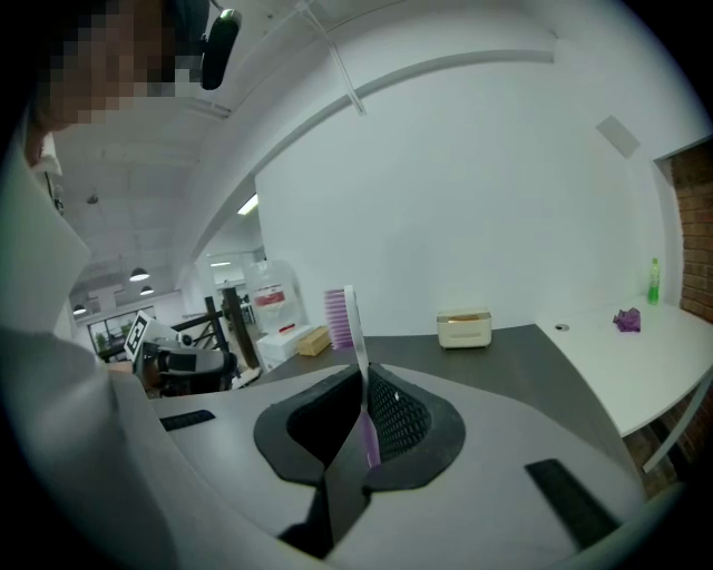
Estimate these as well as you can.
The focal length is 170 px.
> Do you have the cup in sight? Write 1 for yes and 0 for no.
0
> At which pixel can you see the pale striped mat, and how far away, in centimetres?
I'd need a view that shows the pale striped mat, and this one doesn't.
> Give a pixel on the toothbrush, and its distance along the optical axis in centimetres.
(x=354, y=325), 10.0cm
